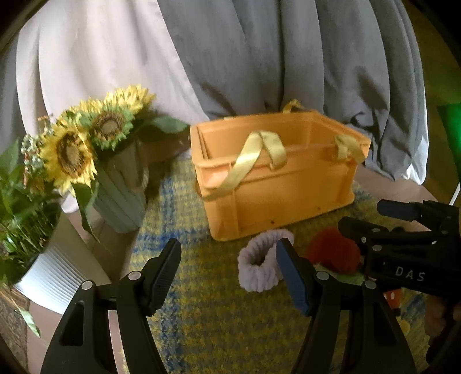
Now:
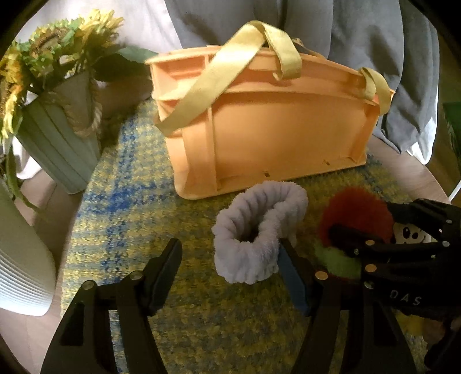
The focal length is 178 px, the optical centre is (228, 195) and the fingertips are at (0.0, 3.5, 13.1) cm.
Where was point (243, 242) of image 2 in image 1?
[253, 265]
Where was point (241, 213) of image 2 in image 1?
[253, 250]
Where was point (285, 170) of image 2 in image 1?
[286, 217]
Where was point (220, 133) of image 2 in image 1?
[240, 200]
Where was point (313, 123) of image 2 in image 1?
[302, 185]
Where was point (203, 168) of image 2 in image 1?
[230, 221]
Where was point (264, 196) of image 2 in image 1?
[266, 239]
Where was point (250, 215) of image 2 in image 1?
[259, 251]
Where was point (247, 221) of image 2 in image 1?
[257, 254]
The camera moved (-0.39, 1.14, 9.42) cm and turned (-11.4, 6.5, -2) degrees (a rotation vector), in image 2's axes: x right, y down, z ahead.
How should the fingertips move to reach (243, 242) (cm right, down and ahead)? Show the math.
Same point in image 1: (253, 265)
Lens distortion: too large to triangulate
Estimated depth ~ 10.1 cm
Right of the camera = (x - centre x) * depth / focal length = (243 - 228) * 10.1 / 178 = 0.9 cm
Down from the camera = (y - centre y) * depth / focal length = (242 - 195) * 10.1 / 178 = 2.7 cm
From the fingertips = (right, down, depth) - fingertips = (0.9, 2.7, 10.1) - (0.0, 3.5, 13.1) = (0.9, -0.8, -3.0) cm
Between the fingers? maybe
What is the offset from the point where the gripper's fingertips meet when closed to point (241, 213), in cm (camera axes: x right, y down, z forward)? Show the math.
Same point in image 1: (253, 250)
Lens distortion: too large to triangulate
Estimated depth ~ 11.6 cm
Right of the camera = (x - centre x) * depth / focal length = (241 - 228) * 11.6 / 178 = 0.8 cm
Down from the camera = (y - centre y) * depth / focal length = (213 - 195) * 11.6 / 178 = 1.2 cm
From the fingertips = (right, down, depth) - fingertips = (0.8, 1.2, 11.6) - (0.0, 3.5, 13.1) = (0.8, -2.3, -1.5) cm
Between the fingers? no
